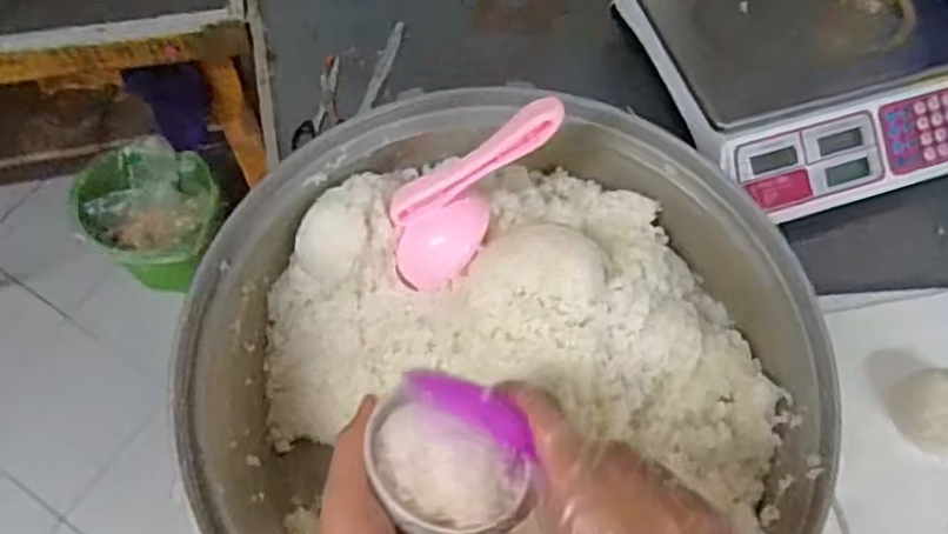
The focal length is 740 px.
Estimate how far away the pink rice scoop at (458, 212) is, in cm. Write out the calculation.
Endpoints: (543, 97), (416, 291)
Actual size ≈ 18.7 cm
Size in pixels = √((543 − 416)² + (291 − 97)²) = 232 px
Depth = focal length × actual size ÷ size in pixels = 740 × 18.7 ÷ 232 = 59.6 cm
